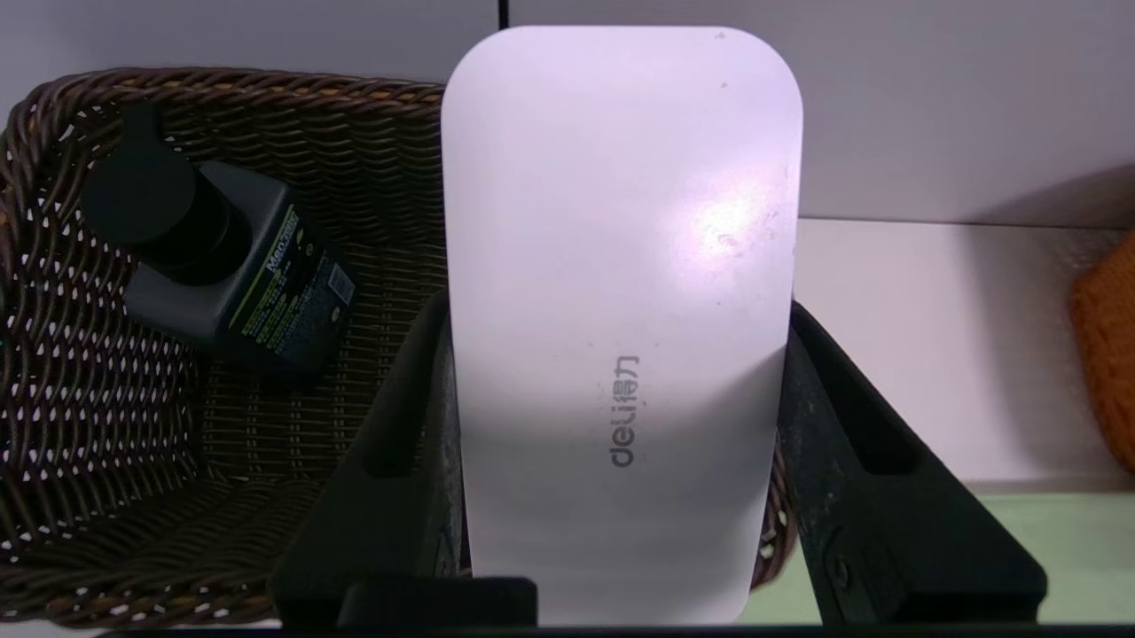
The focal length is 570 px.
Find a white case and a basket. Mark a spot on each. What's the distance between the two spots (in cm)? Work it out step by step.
White case: pixel (621, 127), depth ~ 10.4 cm
Basket: pixel (171, 457), depth ~ 25.8 cm
Difference in the image plane ~ 21.4 cm
Depth difference = 25.8 - 10.4 = 15.4 cm
Straight-line distance = sqrt(difference in the image plane**2 + depth difference**2) = sqrt(21.4**2 + 15.4**2) = 26.4 cm
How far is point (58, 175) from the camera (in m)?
0.218
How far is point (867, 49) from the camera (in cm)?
22.1
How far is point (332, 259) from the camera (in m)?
0.254
